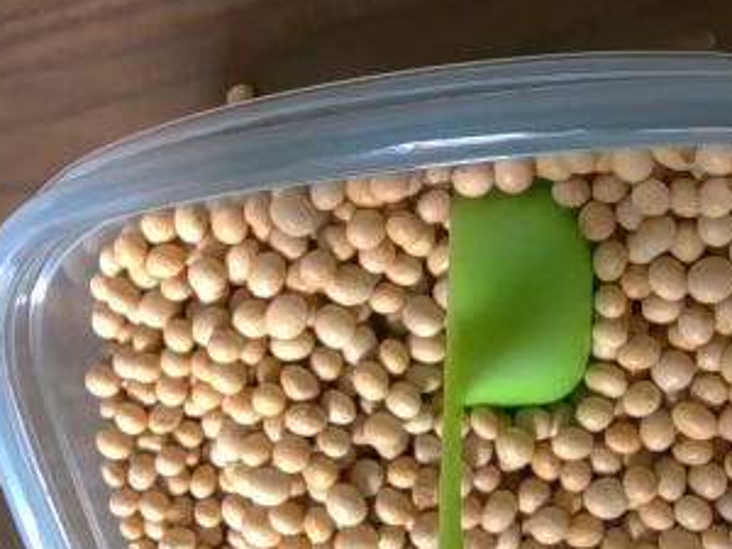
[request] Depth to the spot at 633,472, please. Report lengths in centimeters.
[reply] Maybe 13.7 cm.
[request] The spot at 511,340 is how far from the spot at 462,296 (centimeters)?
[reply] Looks like 1.1 cm.
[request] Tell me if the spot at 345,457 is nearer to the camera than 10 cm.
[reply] Nope.
